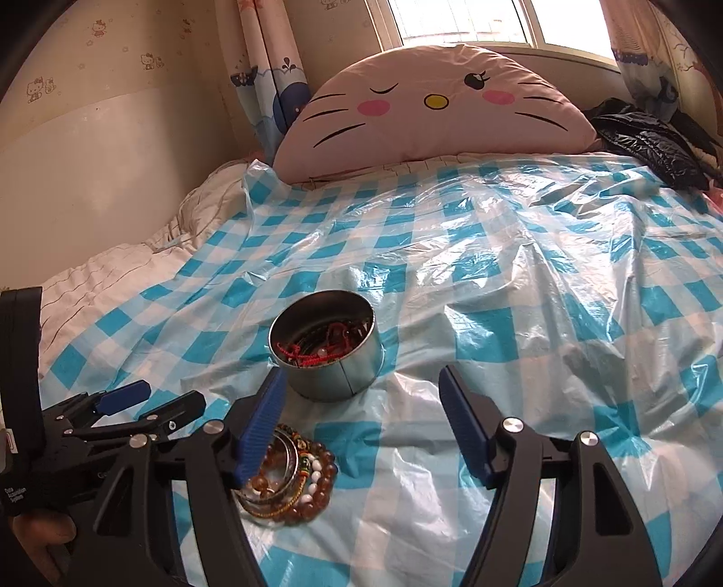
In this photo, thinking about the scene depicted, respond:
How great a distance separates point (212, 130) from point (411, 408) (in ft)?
4.295

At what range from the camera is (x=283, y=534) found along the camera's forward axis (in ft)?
0.413

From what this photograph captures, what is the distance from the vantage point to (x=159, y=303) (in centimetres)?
37.5

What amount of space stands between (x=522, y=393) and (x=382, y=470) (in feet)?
0.383

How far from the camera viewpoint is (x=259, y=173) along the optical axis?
693 mm

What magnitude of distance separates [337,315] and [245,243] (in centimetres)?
41.1

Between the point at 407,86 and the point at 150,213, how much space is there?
2.985ft

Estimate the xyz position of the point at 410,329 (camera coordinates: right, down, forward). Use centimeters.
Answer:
(4.6, 2.5, 26.3)

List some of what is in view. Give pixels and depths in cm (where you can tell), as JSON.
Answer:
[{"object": "black jacket", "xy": [651, 140]}, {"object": "round metal tin", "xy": [335, 379], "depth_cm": 21.2}, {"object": "pink cat-face cushion", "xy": [429, 104], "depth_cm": 65.0}]

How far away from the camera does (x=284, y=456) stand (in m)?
0.180

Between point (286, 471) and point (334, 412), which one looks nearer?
point (286, 471)

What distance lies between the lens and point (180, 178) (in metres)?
0.787

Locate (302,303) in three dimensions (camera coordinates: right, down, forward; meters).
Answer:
(-0.061, 0.000, 0.274)

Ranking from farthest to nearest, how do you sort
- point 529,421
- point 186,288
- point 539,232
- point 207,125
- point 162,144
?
point 207,125 > point 162,144 > point 186,288 > point 539,232 > point 529,421

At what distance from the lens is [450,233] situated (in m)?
0.396

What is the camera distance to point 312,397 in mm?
230

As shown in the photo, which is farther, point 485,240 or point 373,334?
point 485,240

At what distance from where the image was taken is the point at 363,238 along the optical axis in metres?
0.459
